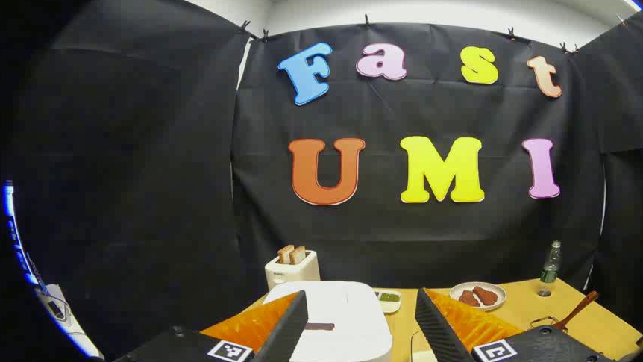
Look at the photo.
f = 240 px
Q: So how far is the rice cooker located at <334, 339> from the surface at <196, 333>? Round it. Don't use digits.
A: twenty-eight centimetres
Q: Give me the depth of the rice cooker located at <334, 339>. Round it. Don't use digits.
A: twenty-eight centimetres
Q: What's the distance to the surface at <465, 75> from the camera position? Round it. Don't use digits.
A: seventy-eight centimetres
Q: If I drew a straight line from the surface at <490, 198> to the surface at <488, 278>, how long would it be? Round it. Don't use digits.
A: thirty-eight centimetres
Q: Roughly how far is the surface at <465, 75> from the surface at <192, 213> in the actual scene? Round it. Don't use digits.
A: one hundred twenty-seven centimetres
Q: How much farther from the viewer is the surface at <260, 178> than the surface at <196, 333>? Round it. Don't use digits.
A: ninety centimetres
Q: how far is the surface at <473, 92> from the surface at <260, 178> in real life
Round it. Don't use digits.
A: ninety-seven centimetres
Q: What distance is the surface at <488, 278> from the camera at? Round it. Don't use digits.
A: seventy-one centimetres
